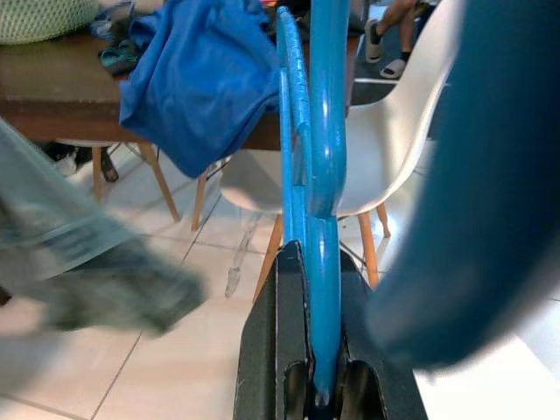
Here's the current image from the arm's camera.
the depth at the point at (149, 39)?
21.3 in
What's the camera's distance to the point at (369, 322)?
2.9 in
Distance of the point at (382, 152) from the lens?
31.5 in
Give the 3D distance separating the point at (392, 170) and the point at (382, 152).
2.7 in
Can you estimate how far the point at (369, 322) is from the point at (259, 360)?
1.0 in
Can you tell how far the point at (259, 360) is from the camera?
2.6 in
